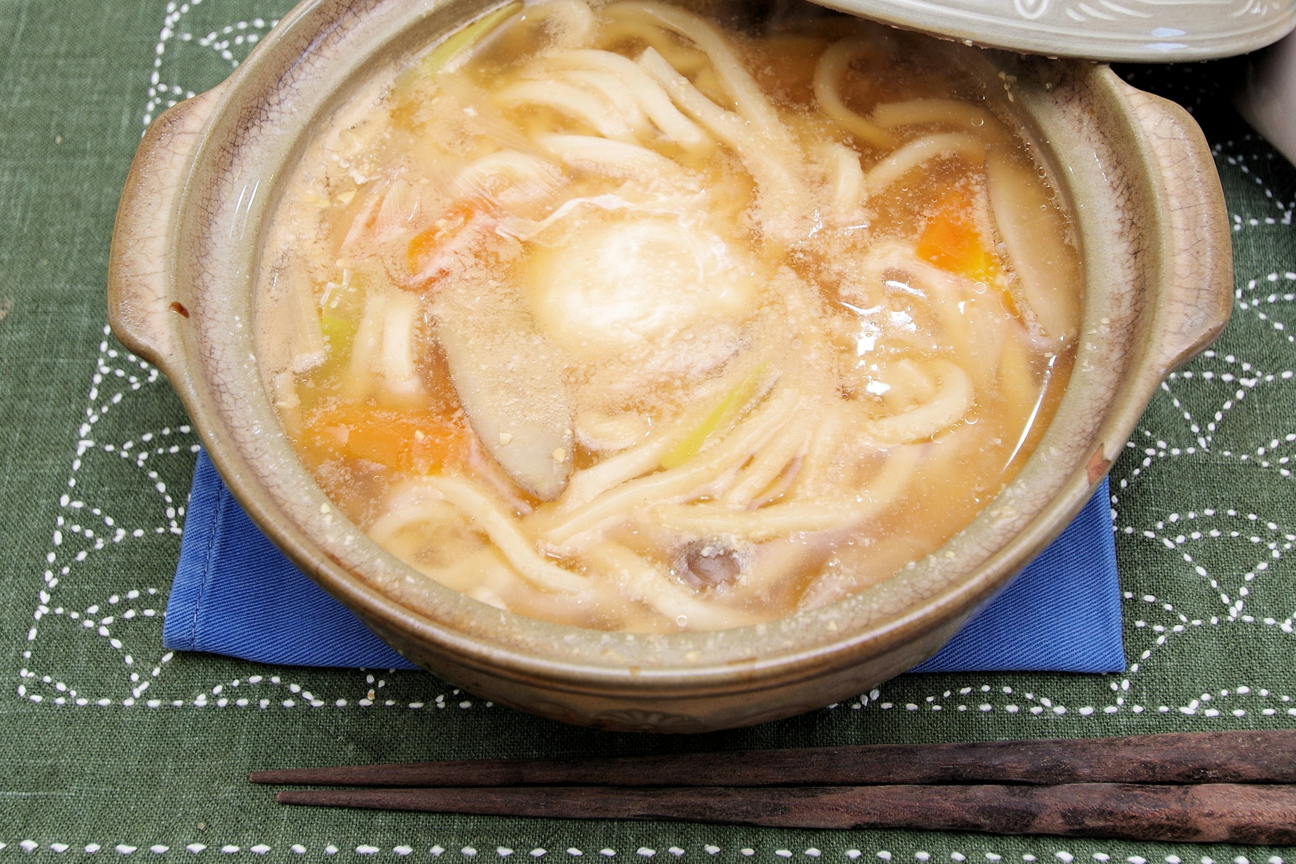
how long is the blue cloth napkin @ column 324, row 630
18.1 centimeters
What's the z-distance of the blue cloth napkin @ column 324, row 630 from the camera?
32.8 centimeters
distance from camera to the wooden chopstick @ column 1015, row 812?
30.9 centimeters
